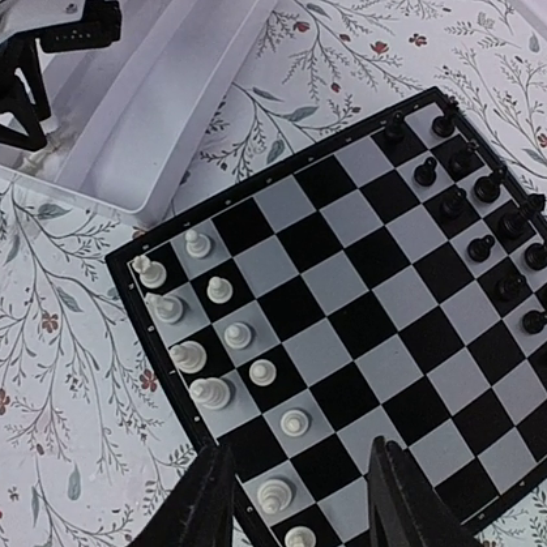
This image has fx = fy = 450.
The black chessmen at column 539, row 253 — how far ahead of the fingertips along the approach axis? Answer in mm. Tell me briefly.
174 millimetres forward.
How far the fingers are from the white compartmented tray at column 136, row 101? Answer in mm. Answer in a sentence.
The gap is 332 millimetres.
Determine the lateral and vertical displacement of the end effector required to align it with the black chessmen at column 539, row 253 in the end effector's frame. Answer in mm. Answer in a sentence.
The gripper should go 165 millimetres to the right and 39 millimetres down.
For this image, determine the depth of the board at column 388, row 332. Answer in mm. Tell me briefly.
About 262 millimetres.
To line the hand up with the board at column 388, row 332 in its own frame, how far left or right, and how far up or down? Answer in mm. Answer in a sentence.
The sideways and vertical offset from the gripper's axis to the board at column 388, row 332 is 57 millimetres to the right and 78 millimetres down.
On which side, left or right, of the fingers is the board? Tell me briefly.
Going by the photo, right.
